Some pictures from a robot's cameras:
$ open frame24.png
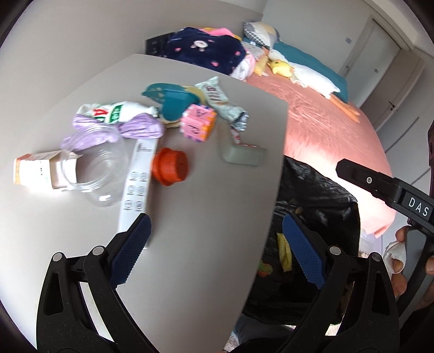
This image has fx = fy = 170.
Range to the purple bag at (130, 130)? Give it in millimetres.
188
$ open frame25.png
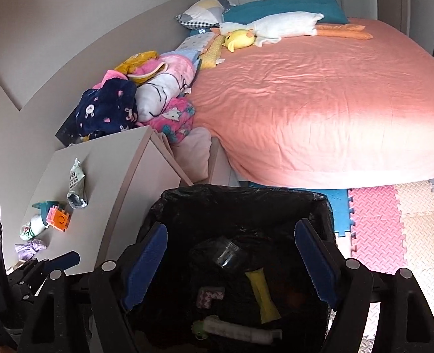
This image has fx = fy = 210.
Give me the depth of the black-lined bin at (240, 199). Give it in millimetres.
347
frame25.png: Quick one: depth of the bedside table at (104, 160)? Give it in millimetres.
391
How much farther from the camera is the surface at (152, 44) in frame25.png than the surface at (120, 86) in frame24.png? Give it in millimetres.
800
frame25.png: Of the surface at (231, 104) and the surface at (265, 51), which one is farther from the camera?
surface at (265, 51)
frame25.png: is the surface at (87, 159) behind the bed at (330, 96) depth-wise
no
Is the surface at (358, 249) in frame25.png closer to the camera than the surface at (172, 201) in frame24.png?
no
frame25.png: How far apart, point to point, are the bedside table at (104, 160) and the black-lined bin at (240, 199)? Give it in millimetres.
295
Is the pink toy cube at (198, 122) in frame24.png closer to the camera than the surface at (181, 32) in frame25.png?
yes
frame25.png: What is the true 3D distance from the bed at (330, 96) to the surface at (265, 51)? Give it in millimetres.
594
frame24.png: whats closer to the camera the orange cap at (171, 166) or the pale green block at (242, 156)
orange cap
